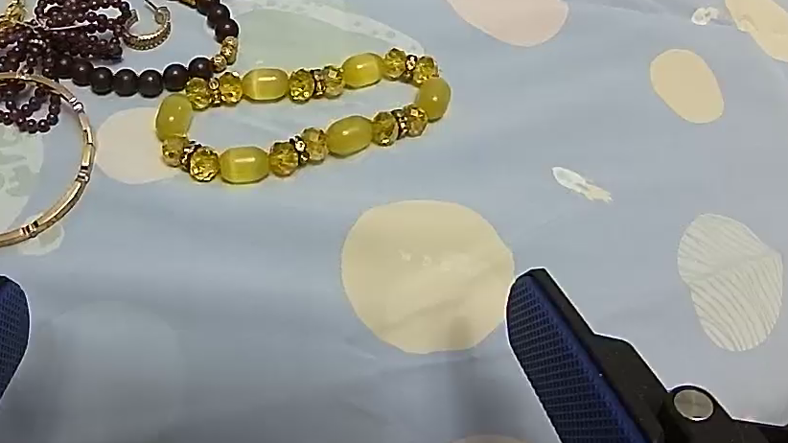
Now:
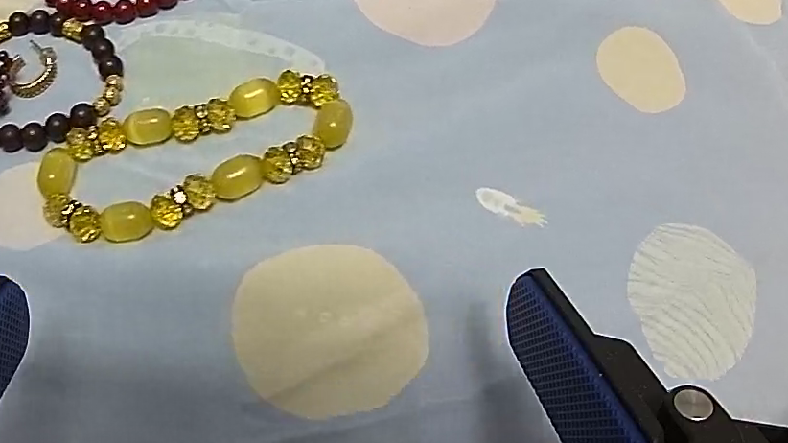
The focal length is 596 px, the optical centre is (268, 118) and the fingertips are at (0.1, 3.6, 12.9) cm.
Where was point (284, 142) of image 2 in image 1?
[392, 108]
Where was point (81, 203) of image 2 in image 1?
[201, 144]
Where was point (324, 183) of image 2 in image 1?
[424, 149]
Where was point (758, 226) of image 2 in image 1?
[783, 227]
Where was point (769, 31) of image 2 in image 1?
out of view
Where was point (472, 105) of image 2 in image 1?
[548, 97]
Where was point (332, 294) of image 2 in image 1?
[433, 242]
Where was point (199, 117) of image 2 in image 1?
[316, 80]
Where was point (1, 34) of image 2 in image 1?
out of view
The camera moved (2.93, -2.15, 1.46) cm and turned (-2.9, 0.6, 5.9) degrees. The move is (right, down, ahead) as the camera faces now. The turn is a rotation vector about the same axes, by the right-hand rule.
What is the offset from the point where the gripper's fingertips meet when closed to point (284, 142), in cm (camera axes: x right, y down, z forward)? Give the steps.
Same point in image 1: (392, 108)
Lens distortion: small
Corrected for the turn = (392, 108) rotated by (2.9, -0.6, -5.9) degrees = (383, 65)
Disparity in x = 383 - 284 = 99 px
Pixels from centre = 383 - 268 = 115 px
Depth = (focal length · move right - pixels from centre · move ahead) / disparity = (596 · 2.93 - 115 · 1.46) / 99 = (1746.28 - 167.9) / 99 = 1578.38 / 99 = 15.9 cm
Right of the camera = (x - centre x) · depth / focal length = (284 - 268) · 15.9 / 596 = 0.4 cm
Down from the camera = (y - centre y) · depth / focal length = (142 - 118) · 15.9 / 596 = 0.6 cm
From the fingertips = (right, down, depth) - fingertips = (0.4, 0.6, 15.9) - (0.1, 3.6, 12.9) = (0.3, -3.0, 3.0) cm
Is that point where the fingertips would close? no
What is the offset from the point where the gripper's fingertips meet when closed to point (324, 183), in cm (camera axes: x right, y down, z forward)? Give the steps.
Same point in image 1: (424, 149)
Lens distortion: small
Corrected for the turn = (424, 149) rotated by (2.9, -0.6, -5.9) degrees = (418, 103)
Disparity in x = 418 - 324 = 94 px
Pixels from centre = 418 - 268 = 150 px
Depth = (focal length · move right - pixels from centre · move ahead) / disparity = (596 · 2.93 - 150 · 1.46) / 94 = (1746.28 - 219) / 94 = 1527.28 / 94 = 16.2 cm
Right of the camera = (x - centre x) · depth / focal length = (324 - 268) · 16.2 / 596 = 1.5 cm
Down from the camera = (y - centre y) · depth / focal length = (183 - 118) · 16.2 / 596 = 1.8 cm
From the fingertips = (right, down, depth) - fingertips = (1.5, 1.8, 16.2) - (0.1, 3.6, 12.9) = (1.4, -1.8, 3.3) cm
Is that point where the fingertips would close? no
